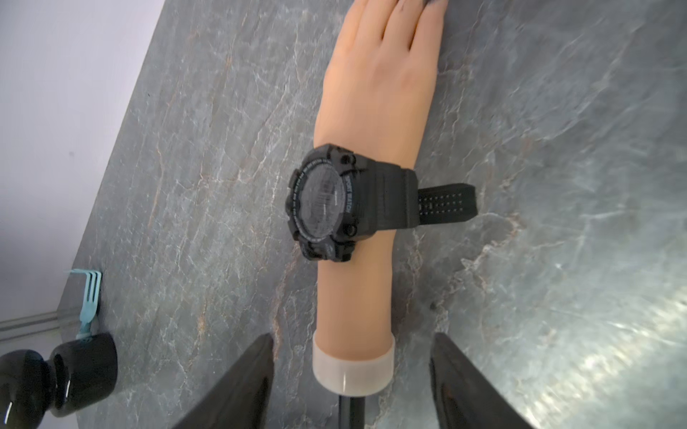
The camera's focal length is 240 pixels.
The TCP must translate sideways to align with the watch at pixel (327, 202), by 1 cm to the left.
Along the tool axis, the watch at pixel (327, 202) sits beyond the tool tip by 4 cm.
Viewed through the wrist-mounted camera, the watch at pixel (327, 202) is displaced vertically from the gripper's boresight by 4 cm up.
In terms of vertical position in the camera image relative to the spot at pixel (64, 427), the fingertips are further up.
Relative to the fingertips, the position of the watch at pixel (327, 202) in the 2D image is higher.
